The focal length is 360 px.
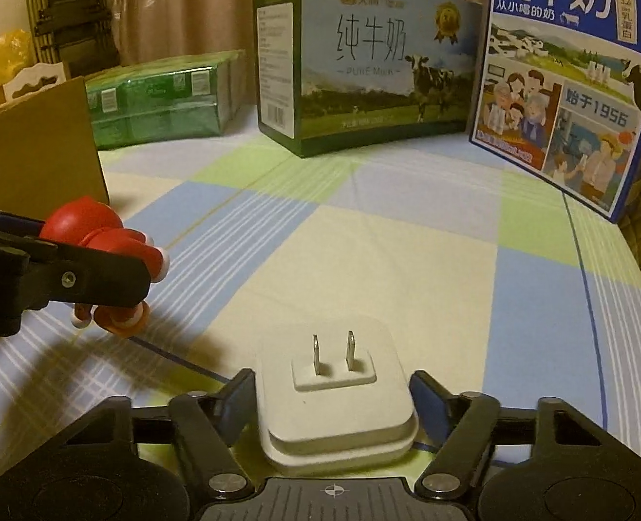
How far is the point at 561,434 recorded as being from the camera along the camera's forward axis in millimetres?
67

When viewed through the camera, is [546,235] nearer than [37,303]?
No

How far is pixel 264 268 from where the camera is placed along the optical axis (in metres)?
0.23

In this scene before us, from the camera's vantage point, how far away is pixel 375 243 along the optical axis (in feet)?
0.83

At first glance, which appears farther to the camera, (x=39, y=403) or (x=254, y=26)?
(x=254, y=26)

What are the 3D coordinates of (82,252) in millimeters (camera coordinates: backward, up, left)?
(-101, 4, 78)

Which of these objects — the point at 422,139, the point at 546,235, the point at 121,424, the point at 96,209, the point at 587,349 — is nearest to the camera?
the point at 121,424

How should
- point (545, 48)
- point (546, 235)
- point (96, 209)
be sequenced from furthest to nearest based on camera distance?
point (545, 48), point (546, 235), point (96, 209)

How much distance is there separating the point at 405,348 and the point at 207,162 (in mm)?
300

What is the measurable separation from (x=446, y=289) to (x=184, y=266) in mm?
171

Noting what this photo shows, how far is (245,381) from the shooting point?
4.42 inches

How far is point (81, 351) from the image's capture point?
17.5cm

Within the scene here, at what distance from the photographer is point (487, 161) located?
396 mm

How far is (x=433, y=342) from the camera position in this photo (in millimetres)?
183

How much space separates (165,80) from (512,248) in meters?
0.43

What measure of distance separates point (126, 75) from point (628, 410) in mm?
631

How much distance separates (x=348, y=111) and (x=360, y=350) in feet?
1.03

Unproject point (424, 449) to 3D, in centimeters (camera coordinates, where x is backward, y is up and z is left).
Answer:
(-12.1, -7.2, -3.9)

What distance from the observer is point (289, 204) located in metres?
0.30

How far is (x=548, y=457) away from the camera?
0.05m

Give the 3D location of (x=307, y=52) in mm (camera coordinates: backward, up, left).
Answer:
(-311, 201, 14)

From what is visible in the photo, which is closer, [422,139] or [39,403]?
[39,403]

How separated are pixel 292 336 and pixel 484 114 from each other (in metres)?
0.41
